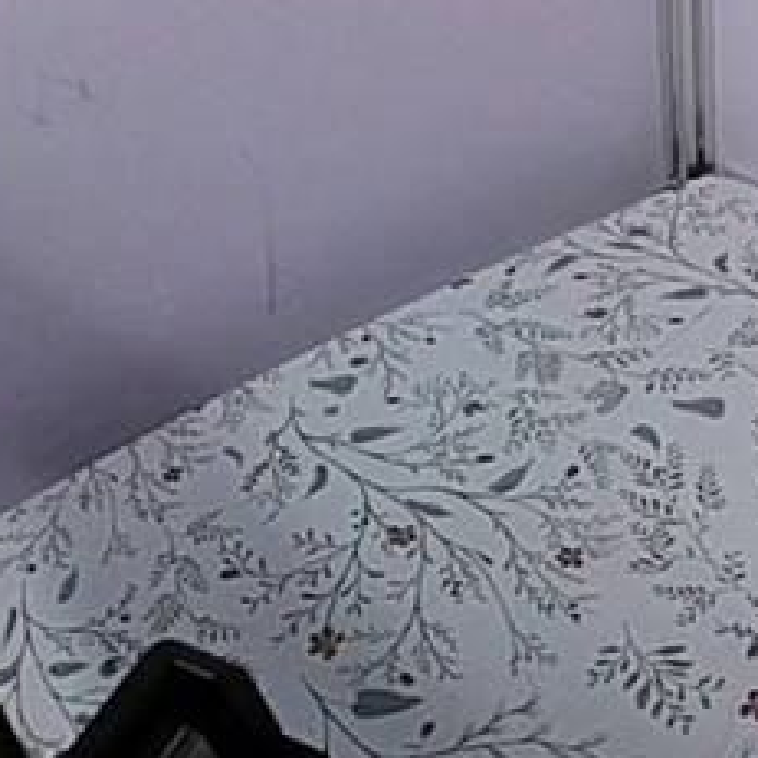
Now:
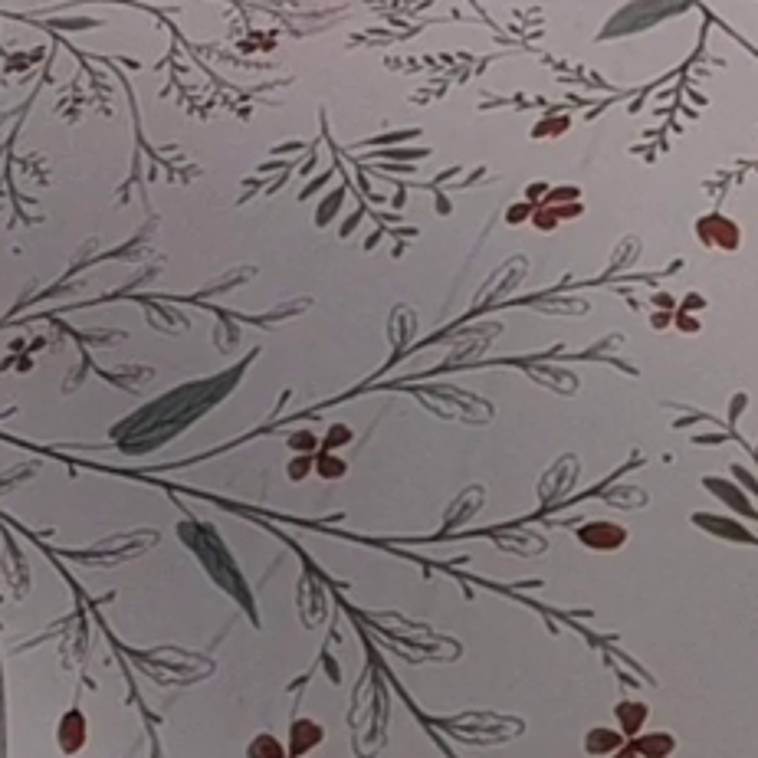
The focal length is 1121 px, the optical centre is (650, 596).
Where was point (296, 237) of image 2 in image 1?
[628, 716]
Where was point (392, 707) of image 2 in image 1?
out of view
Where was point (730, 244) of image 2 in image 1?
out of view
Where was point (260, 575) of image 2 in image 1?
out of view
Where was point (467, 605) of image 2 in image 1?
out of view
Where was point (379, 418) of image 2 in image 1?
out of view
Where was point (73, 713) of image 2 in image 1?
out of view
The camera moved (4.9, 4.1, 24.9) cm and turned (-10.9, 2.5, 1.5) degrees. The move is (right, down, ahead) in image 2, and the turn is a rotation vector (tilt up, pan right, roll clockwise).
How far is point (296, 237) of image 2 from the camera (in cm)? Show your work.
Match in image 1: (628, 716)
Lens distortion: too large to triangulate
Estimated depth ≈ 23.6 cm
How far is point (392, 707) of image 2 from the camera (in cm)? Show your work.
Match in image 1: out of view, so can't triangulate
Estimated depth ≈ 17.6 cm
